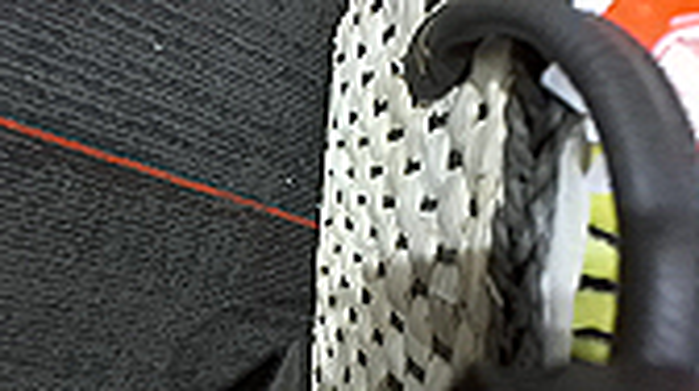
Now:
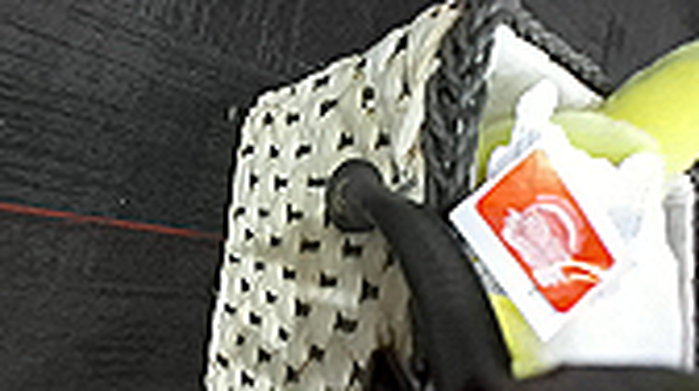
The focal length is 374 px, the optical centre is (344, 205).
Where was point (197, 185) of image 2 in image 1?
hidden
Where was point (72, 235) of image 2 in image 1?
[221, 223]
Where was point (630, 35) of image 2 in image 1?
out of view
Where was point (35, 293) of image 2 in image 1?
[162, 302]
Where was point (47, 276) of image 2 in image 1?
[181, 280]
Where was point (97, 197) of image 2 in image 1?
[260, 172]
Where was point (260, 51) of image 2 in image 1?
out of view
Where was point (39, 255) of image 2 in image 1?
[175, 247]
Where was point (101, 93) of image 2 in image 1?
[286, 23]
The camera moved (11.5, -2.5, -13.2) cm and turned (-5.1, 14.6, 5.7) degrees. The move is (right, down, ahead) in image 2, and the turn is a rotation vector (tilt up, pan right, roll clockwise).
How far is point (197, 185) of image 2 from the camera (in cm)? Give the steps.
Same point in image 1: hidden, so can't triangulate
Estimated depth ~ 39.0 cm
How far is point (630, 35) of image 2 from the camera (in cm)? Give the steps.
Same point in image 1: out of view, so can't triangulate
Estimated depth ~ 87.3 cm
